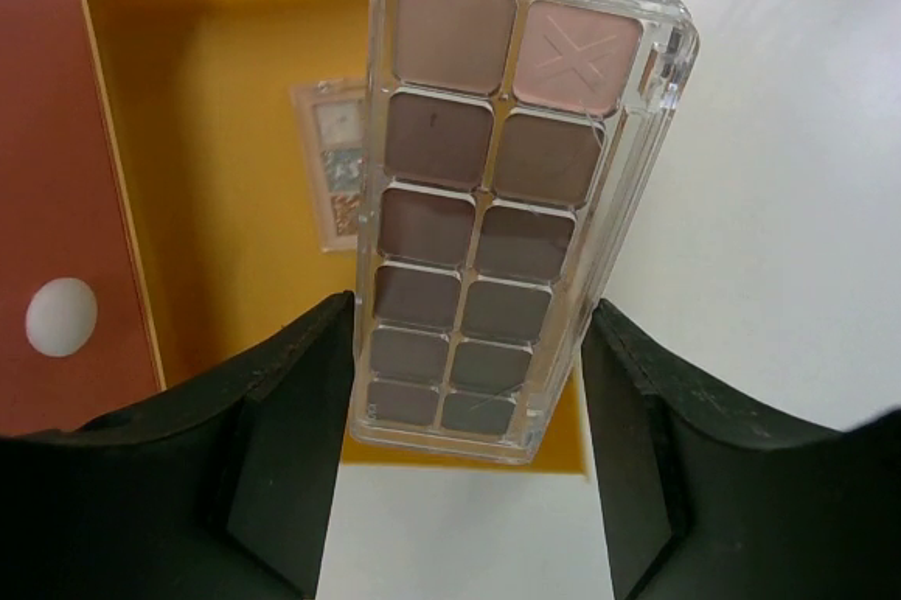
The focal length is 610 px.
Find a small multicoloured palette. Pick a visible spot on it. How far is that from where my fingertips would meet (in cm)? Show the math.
Where the fingertips would meet: pixel (470, 306), depth: about 14.9 cm
Small multicoloured palette: pixel (333, 163), depth: about 25.7 cm
Forward = object depth - fingertip depth = 25.7 - 14.9 = 10.8 cm
Right of the fingertips: about -6.3 cm
Down from the fingertips: about -4.7 cm
Straight-line distance = sqrt(forward^2 + right^2 + down^2) = sqrt(10.8^2 + (-6.3)^2 + (-4.7)^2) = 13.4 cm
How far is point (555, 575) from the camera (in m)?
0.32
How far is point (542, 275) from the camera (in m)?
0.13
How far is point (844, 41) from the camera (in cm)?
22.2
